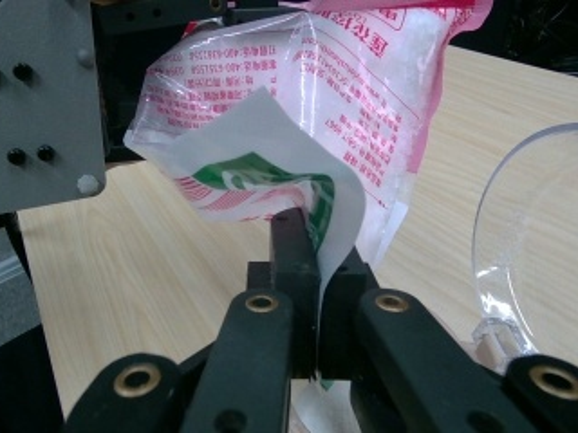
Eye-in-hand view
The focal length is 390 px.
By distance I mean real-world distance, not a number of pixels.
For the log: distance between pixel column 510, row 275 and pixel column 562, row 248? Round it. Tell me briefly.
Estimated: 19cm.
Could you work out the distance between pixel column 183, row 280 and pixel column 528, row 195? Round it. Tell me briefly.
Straight line: 25cm.
Okay, pixel column 439, row 296 versus pixel column 508, row 253: which one's closer to the camera? Answer in a sentence.
It's pixel column 508, row 253.
Depth estimate for pixel column 183, row 280, please. Round it. Answer in a sentence.
The depth is 32cm.
What's the distance from my viewpoint to pixel column 510, row 275? Round it. Answer in a sentence.
That's 15cm.
Please tell me the depth of pixel column 280, row 244 as seen from the camera. Round it. Answer in a sentence.
I'd say 9cm.
